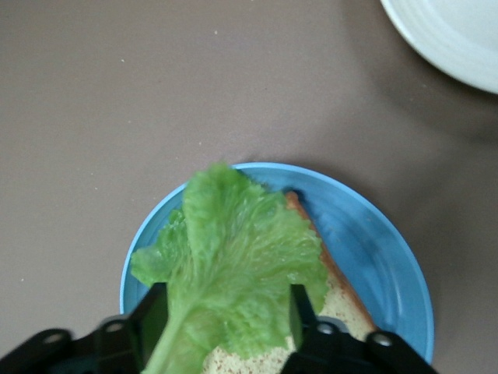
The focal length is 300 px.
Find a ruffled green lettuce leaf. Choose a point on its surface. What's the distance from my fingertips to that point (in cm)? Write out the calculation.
Where the fingertips would meet: pixel (231, 298), depth ≈ 16.4 cm
Ruffled green lettuce leaf: pixel (234, 250), depth ≈ 18.5 cm
Forward = object depth − fingertip depth = 18.5 − 16.4 = 2.1 cm
Right of the fingertips ≈ 0.1 cm
Down from the fingertips ≈ -2.2 cm
Total distance = √(forward² + right² + down²) = √(2.1² + 0.1² + (-2.2)²) = 3.0 cm
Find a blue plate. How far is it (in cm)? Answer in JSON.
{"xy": [373, 241], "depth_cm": 18.4}
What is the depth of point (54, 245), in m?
0.255
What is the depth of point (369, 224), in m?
0.180
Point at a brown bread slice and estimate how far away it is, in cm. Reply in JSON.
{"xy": [342, 305], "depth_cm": 18.3}
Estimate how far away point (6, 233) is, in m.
0.266
